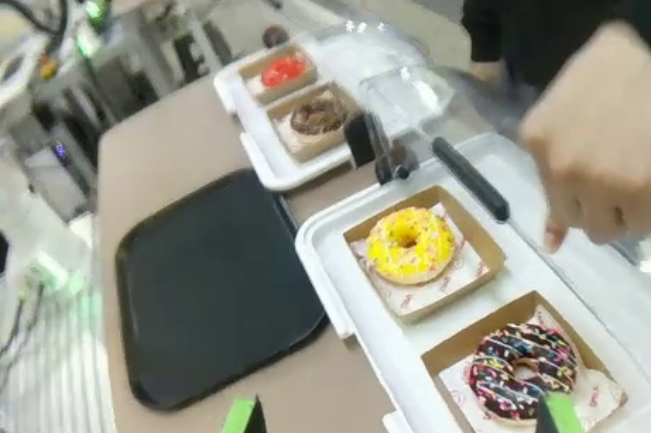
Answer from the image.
The true width of the yellow donut is 9.2 cm.
In this image, the depth of the cardboard box located at column 431, row 196 is roughly 58.9 cm.
Straight-line distance, the yellow donut located at column 410, row 244 to the cardboard box located at column 431, row 196: 7.1 cm.
